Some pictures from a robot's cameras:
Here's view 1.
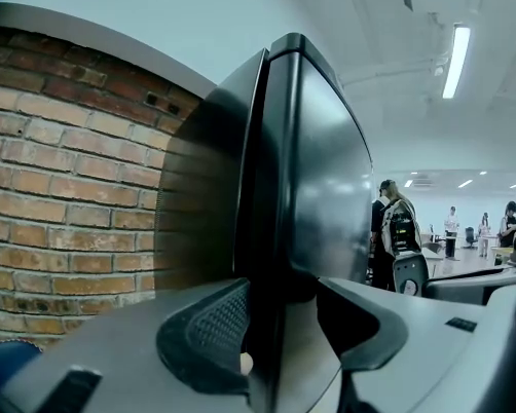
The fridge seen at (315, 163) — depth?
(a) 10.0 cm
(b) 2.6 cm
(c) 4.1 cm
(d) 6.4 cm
(a)
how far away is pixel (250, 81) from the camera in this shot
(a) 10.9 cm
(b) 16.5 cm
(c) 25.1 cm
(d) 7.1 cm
(a)
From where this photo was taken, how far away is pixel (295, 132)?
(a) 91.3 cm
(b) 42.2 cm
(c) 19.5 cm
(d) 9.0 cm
(d)
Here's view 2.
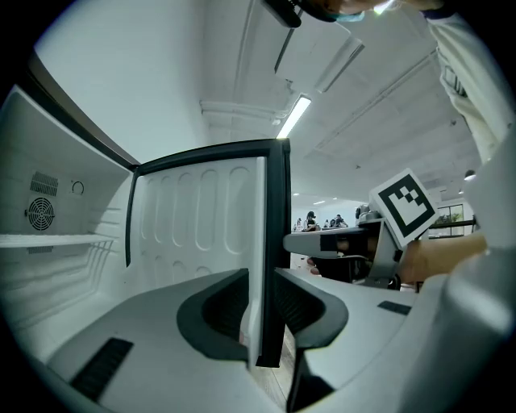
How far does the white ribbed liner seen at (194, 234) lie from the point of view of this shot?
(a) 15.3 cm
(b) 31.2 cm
(a)
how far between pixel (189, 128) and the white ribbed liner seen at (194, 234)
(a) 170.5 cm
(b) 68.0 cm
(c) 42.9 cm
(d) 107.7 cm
(a)
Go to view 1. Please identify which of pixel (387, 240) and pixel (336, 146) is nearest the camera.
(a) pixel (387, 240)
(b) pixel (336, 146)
(b)
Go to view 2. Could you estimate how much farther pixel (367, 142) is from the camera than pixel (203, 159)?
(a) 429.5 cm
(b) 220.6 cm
(b)
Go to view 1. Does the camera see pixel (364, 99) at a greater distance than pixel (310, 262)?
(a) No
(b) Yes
(b)
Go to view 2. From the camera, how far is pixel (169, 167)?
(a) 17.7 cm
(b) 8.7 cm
(a)
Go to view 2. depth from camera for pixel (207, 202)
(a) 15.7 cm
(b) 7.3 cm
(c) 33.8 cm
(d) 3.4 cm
(a)
